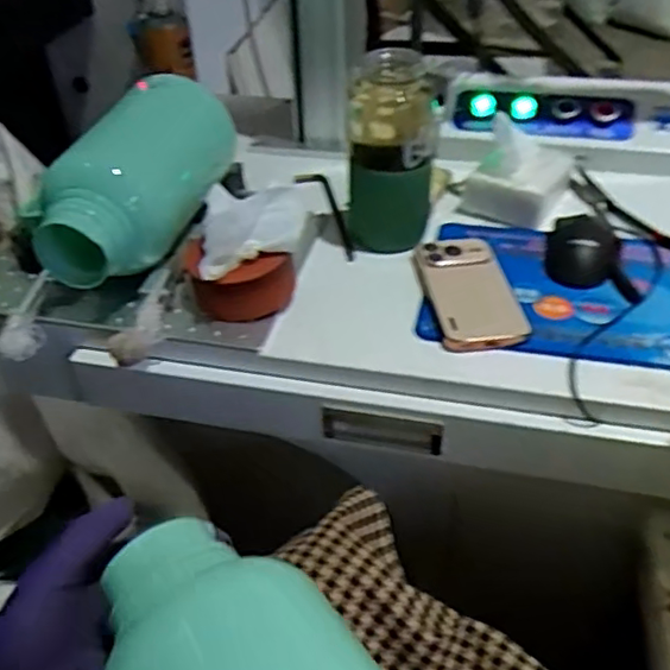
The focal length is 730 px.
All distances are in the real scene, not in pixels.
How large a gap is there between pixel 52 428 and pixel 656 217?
87.2 centimetres

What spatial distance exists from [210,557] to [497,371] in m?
0.322

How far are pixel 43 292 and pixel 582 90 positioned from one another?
673mm

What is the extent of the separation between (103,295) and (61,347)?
0.209ft

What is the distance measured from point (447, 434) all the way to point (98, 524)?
1.033 ft

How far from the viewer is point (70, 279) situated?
0.648 metres

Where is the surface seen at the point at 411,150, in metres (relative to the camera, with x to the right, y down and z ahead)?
(0.073, -0.176, 0.700)

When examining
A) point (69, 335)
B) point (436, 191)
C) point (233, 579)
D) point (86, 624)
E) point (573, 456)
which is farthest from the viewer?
point (436, 191)

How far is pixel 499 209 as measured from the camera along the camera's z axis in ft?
2.592

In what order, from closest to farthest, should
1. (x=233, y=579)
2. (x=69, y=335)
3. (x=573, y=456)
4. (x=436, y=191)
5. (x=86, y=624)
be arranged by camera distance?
(x=233, y=579) < (x=86, y=624) < (x=573, y=456) < (x=69, y=335) < (x=436, y=191)

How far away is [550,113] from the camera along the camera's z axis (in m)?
0.899

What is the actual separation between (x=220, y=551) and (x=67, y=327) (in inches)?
14.33

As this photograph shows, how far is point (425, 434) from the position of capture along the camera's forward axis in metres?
0.635

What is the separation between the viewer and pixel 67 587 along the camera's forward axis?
407mm

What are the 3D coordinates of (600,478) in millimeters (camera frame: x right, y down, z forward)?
(223, 120, 613)

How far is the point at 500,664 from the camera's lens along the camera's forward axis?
0.517 metres

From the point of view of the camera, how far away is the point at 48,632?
0.408m

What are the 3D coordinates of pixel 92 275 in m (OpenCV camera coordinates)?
(-0.215, -0.053, 0.640)

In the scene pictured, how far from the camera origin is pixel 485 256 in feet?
2.352

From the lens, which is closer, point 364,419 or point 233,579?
point 233,579

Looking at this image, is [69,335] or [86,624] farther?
[69,335]

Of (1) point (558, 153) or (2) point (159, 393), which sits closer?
(2) point (159, 393)

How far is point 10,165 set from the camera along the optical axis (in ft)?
3.585
